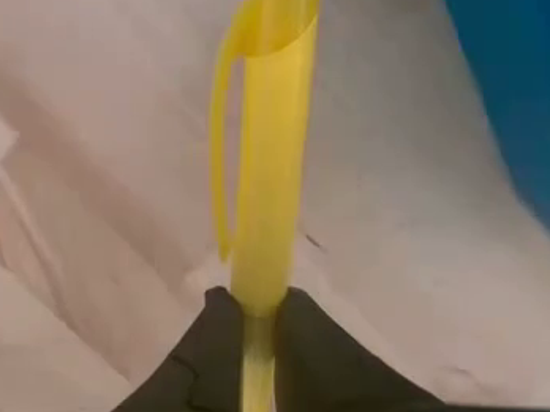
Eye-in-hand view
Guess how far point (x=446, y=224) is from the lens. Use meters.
0.178 meters
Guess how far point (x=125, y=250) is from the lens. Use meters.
0.183 meters
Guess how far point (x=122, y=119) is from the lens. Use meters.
0.169 meters
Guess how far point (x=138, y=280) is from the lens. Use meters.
0.187 meters
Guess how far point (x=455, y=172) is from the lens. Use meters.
0.173 meters
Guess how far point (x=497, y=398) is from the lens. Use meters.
0.198 meters
